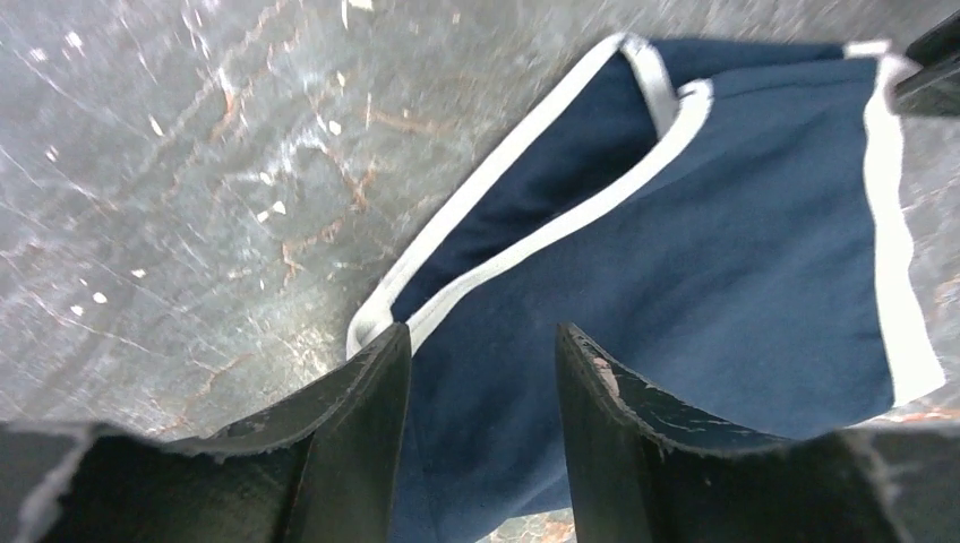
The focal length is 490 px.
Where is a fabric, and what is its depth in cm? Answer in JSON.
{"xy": [675, 217], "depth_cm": 17.2}
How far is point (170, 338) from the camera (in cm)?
15.5
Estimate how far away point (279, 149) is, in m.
0.156
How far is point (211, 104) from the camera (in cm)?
15.2
